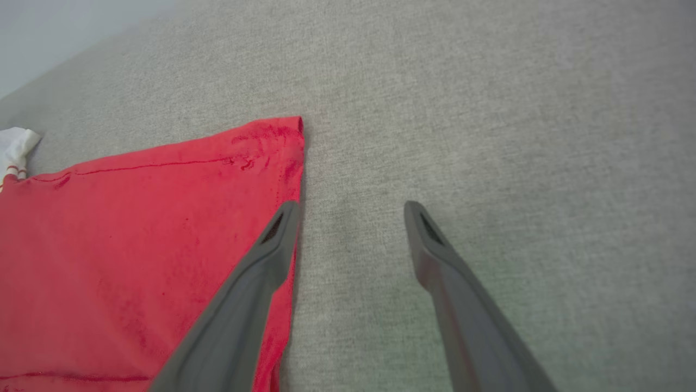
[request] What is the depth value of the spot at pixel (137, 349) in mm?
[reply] about 142 mm
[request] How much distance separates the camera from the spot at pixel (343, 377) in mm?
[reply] about 118 mm
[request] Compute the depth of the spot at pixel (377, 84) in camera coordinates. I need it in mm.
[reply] about 157 mm
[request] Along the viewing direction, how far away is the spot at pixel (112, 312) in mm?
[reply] about 156 mm
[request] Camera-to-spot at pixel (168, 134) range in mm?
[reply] about 193 mm
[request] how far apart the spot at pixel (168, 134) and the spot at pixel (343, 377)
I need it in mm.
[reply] about 196 mm
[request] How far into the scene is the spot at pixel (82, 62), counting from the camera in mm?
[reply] about 307 mm
